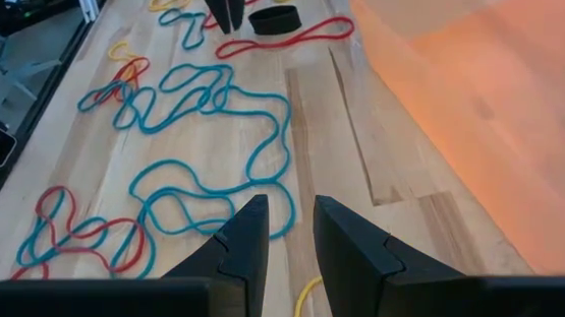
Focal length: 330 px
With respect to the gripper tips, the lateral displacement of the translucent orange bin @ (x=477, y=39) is 150 mm to the right.
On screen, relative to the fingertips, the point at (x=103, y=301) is lower.
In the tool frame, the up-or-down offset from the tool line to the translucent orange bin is 51 mm up.
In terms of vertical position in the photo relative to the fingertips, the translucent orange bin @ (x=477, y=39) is further up.
